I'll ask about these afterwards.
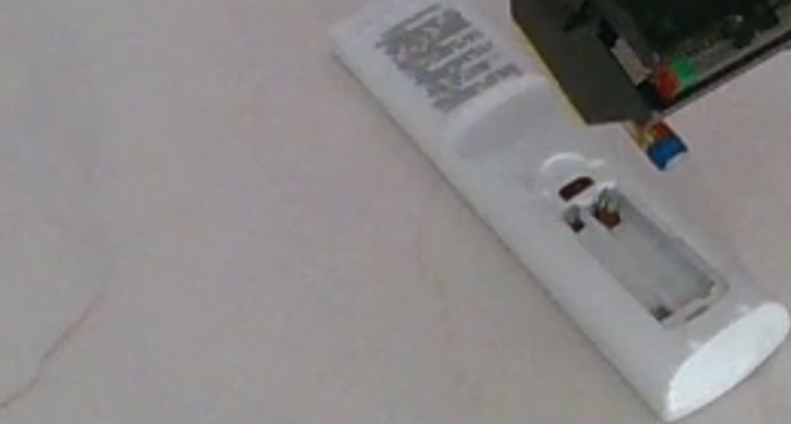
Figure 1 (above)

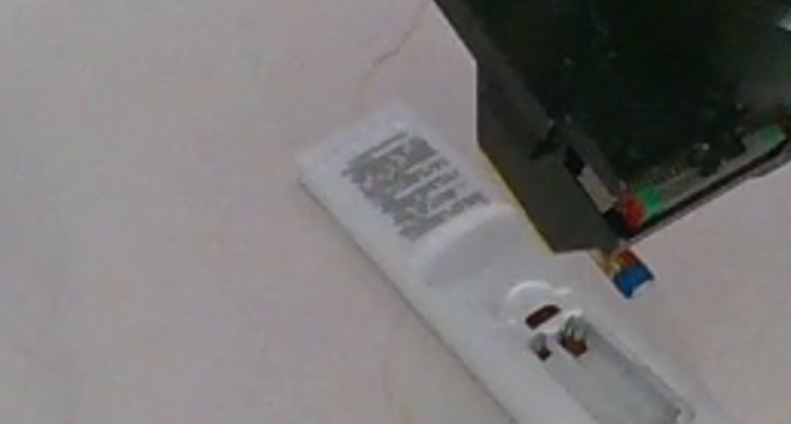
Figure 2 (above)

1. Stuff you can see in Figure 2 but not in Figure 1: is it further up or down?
up
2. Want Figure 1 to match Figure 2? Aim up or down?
up
